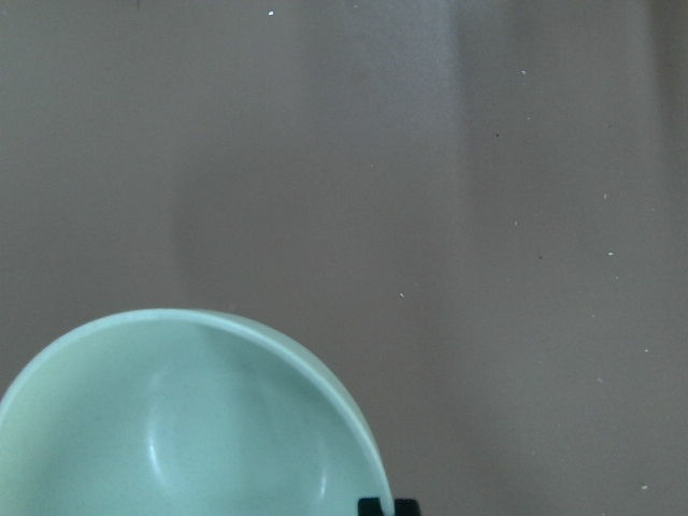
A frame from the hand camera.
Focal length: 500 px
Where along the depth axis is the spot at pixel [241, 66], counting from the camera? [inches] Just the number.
14
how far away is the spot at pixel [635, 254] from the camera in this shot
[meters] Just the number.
0.32
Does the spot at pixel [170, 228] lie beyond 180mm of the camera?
Yes
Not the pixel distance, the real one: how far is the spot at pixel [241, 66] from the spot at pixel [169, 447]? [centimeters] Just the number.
27
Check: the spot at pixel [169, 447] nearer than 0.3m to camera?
Yes
